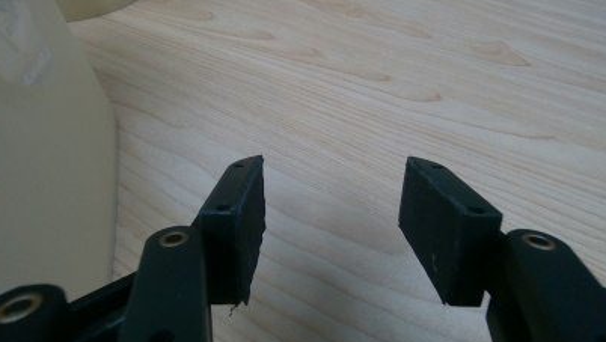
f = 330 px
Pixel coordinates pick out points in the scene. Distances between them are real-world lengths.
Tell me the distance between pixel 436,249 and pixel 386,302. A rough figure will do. 65mm
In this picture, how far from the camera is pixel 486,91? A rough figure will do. 204mm
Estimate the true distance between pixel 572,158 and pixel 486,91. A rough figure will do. 60mm
